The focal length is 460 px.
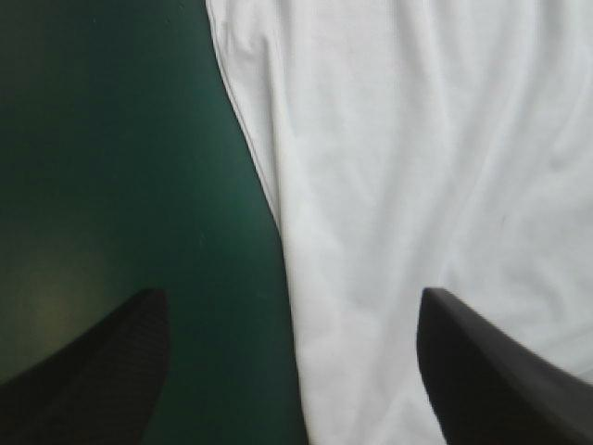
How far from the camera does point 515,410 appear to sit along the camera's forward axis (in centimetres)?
7.3

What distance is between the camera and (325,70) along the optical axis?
292 millimetres

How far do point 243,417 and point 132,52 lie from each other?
23.0 cm

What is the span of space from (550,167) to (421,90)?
0.097 m

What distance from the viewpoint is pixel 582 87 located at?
30.4cm

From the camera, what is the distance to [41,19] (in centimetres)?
28.1

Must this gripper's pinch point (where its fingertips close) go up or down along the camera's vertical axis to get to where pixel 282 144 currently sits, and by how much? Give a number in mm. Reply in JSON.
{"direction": "up", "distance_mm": 66}

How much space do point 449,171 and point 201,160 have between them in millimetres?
156

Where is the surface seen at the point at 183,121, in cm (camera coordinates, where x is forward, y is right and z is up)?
(28.3, -6.7, 4.8)

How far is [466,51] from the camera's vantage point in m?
0.300

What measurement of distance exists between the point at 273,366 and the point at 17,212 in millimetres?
176

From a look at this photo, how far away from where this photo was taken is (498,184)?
11.58 inches

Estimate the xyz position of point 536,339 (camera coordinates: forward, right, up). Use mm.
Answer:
(287, 151, -87)

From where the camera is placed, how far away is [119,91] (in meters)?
0.281

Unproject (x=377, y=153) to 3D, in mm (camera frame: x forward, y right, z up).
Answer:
(290, 54, 29)

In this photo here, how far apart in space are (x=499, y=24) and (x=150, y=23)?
8.83 inches

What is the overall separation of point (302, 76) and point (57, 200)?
16.6cm

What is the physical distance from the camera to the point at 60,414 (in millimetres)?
67

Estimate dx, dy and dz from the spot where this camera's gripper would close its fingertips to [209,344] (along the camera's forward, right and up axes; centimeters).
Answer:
(15.3, -5.1, -5.4)

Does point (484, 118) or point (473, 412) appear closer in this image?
point (473, 412)

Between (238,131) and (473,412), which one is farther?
(238,131)

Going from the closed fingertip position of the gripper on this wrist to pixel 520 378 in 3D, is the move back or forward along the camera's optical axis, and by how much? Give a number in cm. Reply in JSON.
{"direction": "back", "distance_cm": 4.4}

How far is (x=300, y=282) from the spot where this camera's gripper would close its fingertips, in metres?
0.158

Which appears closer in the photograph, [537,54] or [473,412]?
[473,412]

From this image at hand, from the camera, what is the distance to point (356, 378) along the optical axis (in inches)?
10.77
